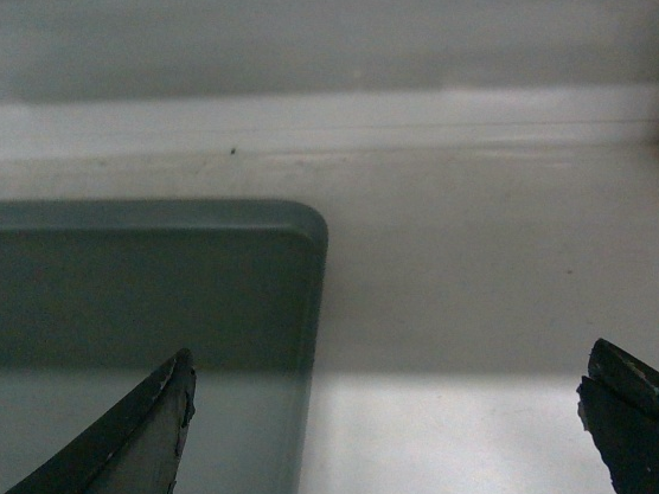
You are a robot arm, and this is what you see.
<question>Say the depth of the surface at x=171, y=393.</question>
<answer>Roughly 85 mm.</answer>
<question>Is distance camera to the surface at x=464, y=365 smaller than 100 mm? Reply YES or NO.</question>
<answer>NO</answer>
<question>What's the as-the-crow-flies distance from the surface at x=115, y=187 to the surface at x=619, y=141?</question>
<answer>Best guess: 402 mm.</answer>
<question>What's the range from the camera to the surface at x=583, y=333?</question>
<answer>241 mm.</answer>
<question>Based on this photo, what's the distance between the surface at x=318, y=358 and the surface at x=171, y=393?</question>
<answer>I get 159 mm.</answer>
